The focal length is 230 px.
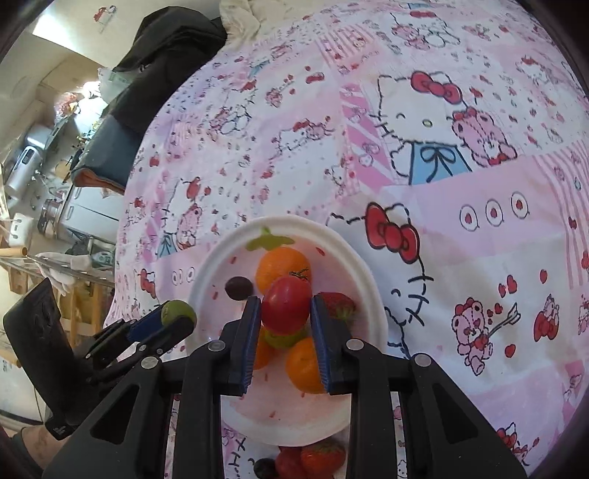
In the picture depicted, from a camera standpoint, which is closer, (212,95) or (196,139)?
(196,139)

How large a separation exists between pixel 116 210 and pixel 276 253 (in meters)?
2.69

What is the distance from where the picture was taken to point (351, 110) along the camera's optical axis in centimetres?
19.0

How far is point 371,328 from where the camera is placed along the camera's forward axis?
132 millimetres

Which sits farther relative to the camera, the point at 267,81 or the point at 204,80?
the point at 204,80

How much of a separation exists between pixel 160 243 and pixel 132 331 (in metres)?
0.17

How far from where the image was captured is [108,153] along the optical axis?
1.246 feet

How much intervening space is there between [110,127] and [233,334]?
0.61m

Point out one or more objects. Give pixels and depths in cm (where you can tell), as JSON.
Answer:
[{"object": "dark berry", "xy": [265, 468]}, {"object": "red tomato-like fruit", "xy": [286, 304], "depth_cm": 11.3}]

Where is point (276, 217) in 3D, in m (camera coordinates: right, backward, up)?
(-0.007, -0.192, 0.023)

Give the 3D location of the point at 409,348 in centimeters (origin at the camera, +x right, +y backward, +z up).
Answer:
(8.3, -12.4, -6.9)

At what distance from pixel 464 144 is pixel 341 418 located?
0.22 metres

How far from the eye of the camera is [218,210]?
10.04 inches

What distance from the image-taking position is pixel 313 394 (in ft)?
0.51

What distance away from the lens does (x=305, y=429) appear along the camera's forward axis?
0.13 m

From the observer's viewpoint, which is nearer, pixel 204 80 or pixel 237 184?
pixel 237 184

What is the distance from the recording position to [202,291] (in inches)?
9.00

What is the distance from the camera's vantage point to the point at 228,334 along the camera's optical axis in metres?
0.09
